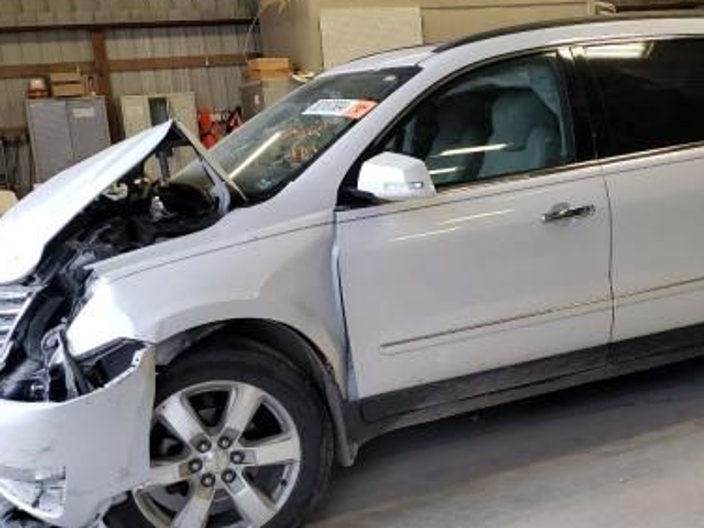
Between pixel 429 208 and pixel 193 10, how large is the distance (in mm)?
9479

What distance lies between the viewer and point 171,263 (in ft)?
8.64

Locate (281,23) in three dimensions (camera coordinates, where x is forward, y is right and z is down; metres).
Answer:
(10.12, -0.76, -2.66)

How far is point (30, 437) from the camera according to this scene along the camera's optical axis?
8.06 feet

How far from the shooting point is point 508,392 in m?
3.13

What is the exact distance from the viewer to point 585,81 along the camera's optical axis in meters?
3.20

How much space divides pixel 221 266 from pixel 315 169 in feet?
1.54

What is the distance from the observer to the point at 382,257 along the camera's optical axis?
284 cm

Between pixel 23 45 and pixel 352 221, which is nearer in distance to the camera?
pixel 352 221

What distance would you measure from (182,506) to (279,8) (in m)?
8.22

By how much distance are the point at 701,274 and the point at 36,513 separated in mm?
2412

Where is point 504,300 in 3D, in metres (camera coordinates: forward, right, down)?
(3.00, 0.52, 0.12)

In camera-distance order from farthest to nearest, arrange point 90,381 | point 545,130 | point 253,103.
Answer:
point 253,103
point 545,130
point 90,381

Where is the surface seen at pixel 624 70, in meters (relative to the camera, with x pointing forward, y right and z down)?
(3.28, 1.02, -0.72)

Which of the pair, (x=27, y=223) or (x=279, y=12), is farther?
(x=279, y=12)

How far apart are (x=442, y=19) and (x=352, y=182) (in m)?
6.38

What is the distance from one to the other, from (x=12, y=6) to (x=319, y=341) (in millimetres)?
9778

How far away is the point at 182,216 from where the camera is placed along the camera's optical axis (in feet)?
9.34

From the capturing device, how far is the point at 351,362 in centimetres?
286

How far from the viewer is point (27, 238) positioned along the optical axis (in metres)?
2.80

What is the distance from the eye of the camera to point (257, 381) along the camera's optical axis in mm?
2701

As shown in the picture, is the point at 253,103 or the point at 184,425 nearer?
the point at 184,425

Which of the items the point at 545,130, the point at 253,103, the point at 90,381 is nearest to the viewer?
the point at 90,381
